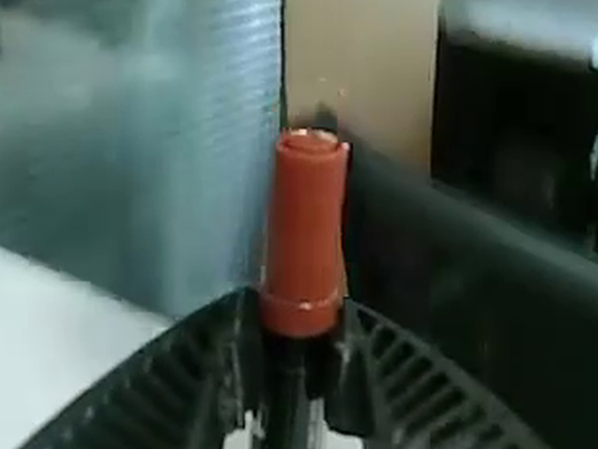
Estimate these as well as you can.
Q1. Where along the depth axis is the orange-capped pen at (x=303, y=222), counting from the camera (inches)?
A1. 5.0

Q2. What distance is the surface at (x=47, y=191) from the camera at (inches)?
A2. 43.0

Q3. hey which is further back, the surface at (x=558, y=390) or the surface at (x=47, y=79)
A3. surface at (x=47, y=79)

